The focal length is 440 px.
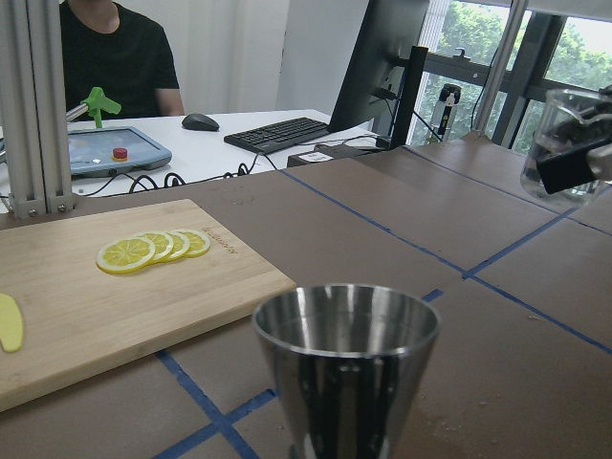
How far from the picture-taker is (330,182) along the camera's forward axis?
2.693 ft

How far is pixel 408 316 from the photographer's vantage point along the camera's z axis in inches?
5.26

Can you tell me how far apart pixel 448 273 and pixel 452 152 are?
655mm

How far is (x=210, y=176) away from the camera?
3.345ft

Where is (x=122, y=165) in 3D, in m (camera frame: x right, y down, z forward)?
(-0.382, -0.138, 0.925)

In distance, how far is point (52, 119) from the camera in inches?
19.79

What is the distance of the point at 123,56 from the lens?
1394 millimetres

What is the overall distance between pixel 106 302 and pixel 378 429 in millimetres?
357

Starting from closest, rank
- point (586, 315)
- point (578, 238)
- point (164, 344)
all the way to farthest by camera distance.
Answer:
point (164, 344) < point (586, 315) < point (578, 238)

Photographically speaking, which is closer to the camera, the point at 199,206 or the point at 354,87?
the point at 199,206

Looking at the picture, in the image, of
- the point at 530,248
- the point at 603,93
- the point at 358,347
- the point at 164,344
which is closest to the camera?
the point at 358,347

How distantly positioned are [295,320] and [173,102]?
5.045ft

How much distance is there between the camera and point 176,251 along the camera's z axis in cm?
48.4

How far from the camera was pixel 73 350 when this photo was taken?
348 mm

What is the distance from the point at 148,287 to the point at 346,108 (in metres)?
0.70

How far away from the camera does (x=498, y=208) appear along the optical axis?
0.84m

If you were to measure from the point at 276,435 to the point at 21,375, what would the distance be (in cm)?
19.0

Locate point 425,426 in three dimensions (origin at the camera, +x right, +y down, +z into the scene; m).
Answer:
(0.096, 0.157, 0.360)

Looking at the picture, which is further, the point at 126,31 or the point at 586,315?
the point at 126,31

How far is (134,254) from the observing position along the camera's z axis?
464 millimetres

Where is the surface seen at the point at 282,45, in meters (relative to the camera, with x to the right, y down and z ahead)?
(-0.126, -0.977, 2.328)

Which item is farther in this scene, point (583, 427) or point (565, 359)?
point (565, 359)

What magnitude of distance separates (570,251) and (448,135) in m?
0.73
